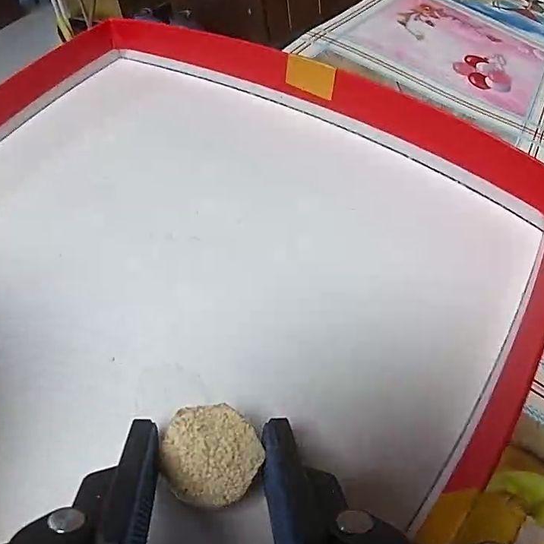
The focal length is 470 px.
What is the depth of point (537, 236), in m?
0.154
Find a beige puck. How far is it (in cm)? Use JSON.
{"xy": [213, 455], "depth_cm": 11.2}
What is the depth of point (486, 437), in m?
0.106
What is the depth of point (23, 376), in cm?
15.0
